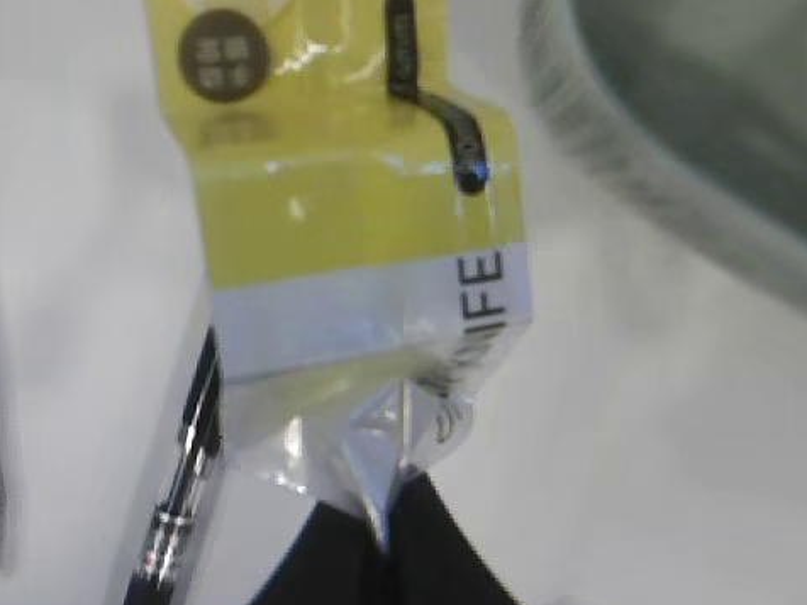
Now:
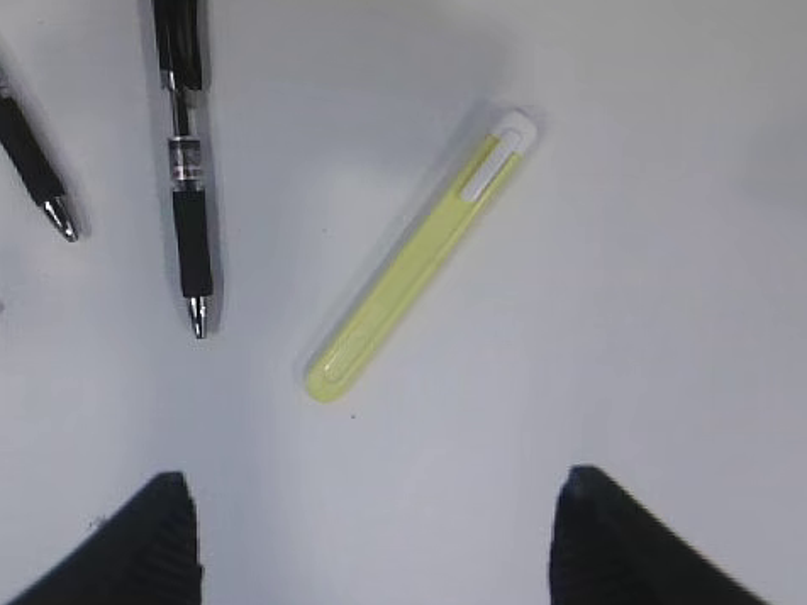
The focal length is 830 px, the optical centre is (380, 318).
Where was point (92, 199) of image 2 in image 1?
[33, 530]
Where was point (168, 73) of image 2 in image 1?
[194, 429]
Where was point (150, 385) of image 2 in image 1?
out of view
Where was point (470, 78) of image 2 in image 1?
[576, 563]
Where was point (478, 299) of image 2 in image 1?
out of view
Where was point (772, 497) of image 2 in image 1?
out of view
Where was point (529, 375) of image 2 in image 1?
out of view
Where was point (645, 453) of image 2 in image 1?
out of view
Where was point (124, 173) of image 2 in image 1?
[88, 513]
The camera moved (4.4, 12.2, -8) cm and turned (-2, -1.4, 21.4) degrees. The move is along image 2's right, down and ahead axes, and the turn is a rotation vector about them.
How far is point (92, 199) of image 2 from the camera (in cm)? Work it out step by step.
Same point in image 1: (33, 530)
Lens distortion: small
Without the rotation = (33, 530) rotated by (2, 1.4, -21.4) degrees = (153, 604)
Shift in y = 604 - 199 = 405 px
Pixels from centre = 604 - 318 = 286 px
Depth = (focal length · move down - pixels from centre · move ahead) / shift = (830 · 12.2 - 286 · (-8)) / 405 = (10126 - (-2288)) / 405 = 12414 / 405 = 30.7 cm
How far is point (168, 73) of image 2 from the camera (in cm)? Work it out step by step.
Same point in image 1: (194, 429)
Lens distortion: small
Without the rotation = (194, 429) rotated by (2, 1.4, -21.4) degrees = (263, 456)
Shift in y = 456 - 73 = 383 px
Pixels from centre = 456 - 318 = 138 px
Depth = (focal length · move down - pixels from centre · move ahead) / shift = (830 · 12.2 - 138 · (-8)) / 383 = (10126 - (-1104)) / 383 = 11230 / 383 = 29.3 cm
